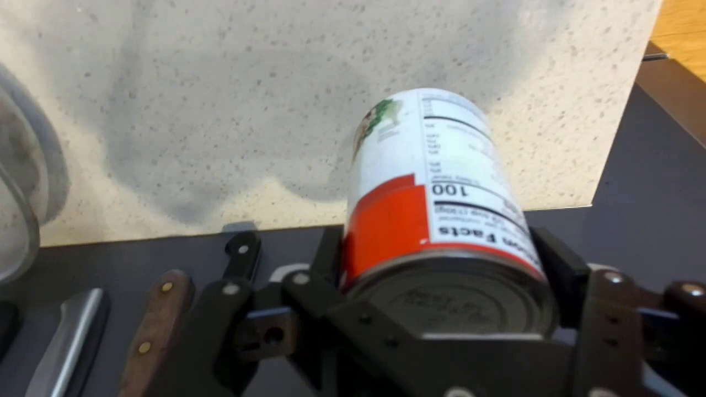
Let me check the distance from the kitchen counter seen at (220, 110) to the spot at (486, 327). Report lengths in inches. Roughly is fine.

8 in

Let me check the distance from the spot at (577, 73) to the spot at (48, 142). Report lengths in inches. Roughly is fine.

14 in

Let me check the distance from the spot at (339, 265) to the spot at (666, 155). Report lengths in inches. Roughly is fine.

13 in

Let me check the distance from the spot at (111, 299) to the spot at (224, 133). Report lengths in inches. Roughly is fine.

6 in

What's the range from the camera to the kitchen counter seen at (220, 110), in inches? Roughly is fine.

10 in

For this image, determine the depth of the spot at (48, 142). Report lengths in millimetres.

282 mm

